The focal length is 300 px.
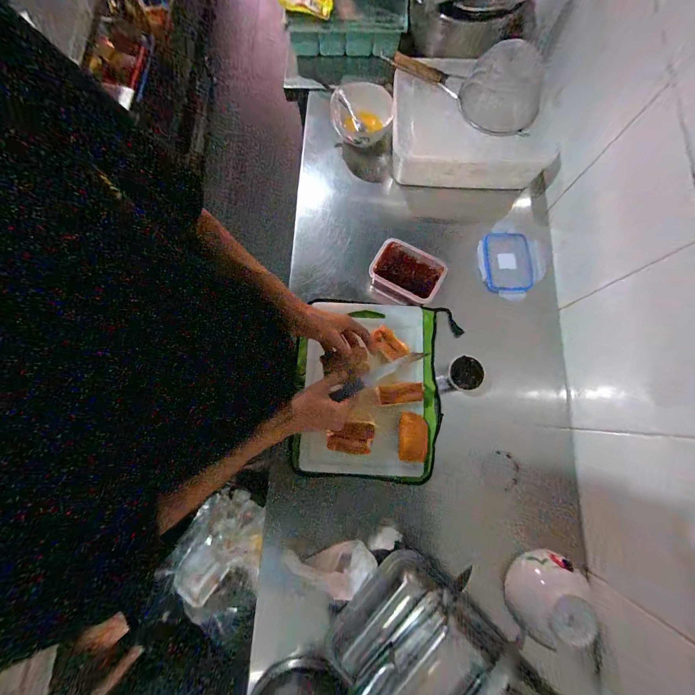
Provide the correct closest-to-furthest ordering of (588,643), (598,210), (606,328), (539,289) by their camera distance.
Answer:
1. (588,643)
2. (598,210)
3. (606,328)
4. (539,289)

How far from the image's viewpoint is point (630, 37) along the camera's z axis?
62.2 cm

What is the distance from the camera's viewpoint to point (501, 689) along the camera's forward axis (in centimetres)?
43.5

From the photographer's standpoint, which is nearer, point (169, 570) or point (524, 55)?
point (524, 55)

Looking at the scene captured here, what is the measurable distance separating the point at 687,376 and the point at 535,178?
55.3 centimetres

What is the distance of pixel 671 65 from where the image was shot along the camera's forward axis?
61.3 centimetres

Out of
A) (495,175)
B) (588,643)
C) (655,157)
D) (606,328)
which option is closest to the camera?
(588,643)

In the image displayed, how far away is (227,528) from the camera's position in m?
0.918

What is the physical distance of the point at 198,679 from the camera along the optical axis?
670mm

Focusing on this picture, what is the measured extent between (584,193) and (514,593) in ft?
2.630

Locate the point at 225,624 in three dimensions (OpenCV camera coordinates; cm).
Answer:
(-32.1, 72.8, 77.9)

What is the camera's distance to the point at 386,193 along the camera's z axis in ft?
2.488

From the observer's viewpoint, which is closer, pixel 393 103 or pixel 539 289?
pixel 393 103

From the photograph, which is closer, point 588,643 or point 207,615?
point 588,643

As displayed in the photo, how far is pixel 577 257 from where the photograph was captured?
64.7cm

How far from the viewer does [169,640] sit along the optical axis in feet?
2.599

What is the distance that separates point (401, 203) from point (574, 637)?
2.905 feet

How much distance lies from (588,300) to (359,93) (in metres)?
0.790

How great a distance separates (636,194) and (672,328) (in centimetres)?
31.9

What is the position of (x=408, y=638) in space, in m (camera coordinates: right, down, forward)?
(0.093, 0.446, 0.455)

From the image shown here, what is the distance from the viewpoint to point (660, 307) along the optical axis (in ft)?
2.238

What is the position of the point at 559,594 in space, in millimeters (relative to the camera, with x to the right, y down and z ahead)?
(354, 413, 495)

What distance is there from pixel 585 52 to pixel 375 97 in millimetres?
481
